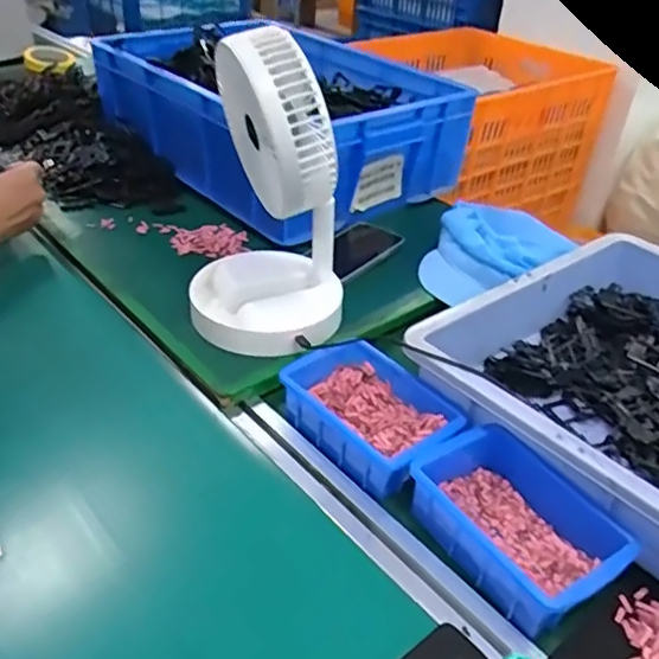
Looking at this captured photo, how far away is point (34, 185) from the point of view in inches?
28.77

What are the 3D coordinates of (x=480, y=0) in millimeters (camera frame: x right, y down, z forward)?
(337, -733, 1474)

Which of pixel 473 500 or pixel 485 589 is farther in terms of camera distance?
pixel 473 500

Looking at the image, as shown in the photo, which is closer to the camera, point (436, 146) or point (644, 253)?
point (644, 253)

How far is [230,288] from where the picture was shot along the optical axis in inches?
27.67

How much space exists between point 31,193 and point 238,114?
11.69 inches

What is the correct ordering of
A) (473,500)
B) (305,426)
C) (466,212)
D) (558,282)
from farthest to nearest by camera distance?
1. (466,212)
2. (558,282)
3. (305,426)
4. (473,500)

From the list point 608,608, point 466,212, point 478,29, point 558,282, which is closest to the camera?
point 608,608

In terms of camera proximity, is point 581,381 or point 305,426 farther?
point 581,381

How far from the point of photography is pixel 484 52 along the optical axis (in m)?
1.496

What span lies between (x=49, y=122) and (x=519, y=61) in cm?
103.1

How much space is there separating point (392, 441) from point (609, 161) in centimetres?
117.9

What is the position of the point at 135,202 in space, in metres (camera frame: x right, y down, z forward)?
(-0.256, -0.168, 0.873)

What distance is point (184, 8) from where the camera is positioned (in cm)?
229.1

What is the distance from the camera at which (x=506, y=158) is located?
50.51 inches

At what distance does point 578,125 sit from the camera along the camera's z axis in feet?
4.509

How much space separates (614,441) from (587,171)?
3.512ft

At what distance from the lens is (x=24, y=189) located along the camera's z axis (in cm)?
72.0

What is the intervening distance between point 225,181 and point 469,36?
36.45 inches

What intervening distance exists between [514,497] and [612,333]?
248 millimetres

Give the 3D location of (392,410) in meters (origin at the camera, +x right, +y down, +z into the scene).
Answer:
(0.057, 0.073, 0.599)

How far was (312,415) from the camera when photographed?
1.881 feet

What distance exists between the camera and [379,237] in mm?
886
